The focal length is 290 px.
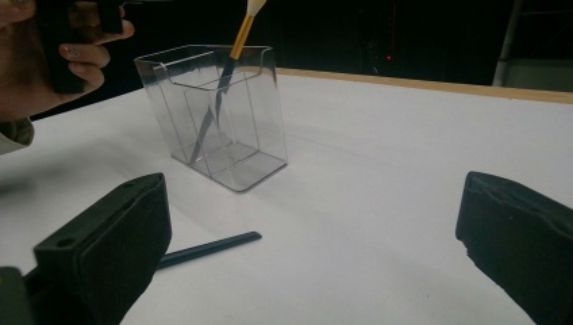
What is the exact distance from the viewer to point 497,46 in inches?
52.80

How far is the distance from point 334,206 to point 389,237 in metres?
0.045

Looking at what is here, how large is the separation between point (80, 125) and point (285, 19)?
131.3 cm

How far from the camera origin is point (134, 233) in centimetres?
6.6

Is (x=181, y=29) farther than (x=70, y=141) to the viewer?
Yes

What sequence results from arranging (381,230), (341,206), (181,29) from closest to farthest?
(381,230) < (341,206) < (181,29)

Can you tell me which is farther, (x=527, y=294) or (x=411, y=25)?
(x=411, y=25)

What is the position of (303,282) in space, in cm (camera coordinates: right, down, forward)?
(0.9, 6.5, 15.9)

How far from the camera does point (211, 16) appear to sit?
48.23 inches

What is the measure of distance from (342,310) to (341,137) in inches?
7.48

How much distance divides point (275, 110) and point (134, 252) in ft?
0.598

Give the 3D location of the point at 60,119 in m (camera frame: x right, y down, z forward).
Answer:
(-0.366, -0.069, 0.473)

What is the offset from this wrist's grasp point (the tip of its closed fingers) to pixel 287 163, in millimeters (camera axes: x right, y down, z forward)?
(-8, -6, 154)

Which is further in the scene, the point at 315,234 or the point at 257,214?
the point at 257,214

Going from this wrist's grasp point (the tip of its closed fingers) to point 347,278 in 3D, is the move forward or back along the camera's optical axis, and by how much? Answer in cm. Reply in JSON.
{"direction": "forward", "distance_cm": 4.6}

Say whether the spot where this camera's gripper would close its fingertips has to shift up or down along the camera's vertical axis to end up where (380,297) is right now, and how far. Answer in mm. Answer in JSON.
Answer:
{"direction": "down", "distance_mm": 61}

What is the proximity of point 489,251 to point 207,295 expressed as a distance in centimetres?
13.7

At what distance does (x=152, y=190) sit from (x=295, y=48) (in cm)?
165.2

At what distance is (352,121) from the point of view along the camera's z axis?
1.091 ft

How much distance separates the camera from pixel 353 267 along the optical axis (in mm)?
164

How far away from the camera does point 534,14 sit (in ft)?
4.039

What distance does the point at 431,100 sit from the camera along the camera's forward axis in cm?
35.5

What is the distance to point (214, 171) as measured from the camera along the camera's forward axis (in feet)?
0.805

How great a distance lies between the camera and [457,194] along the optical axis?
20.5 centimetres

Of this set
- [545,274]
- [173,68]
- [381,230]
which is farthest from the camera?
[173,68]

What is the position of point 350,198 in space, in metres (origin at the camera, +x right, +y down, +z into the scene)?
(0.048, 0.027, 0.217)

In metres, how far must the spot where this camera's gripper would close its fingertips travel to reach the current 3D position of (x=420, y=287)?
0.090
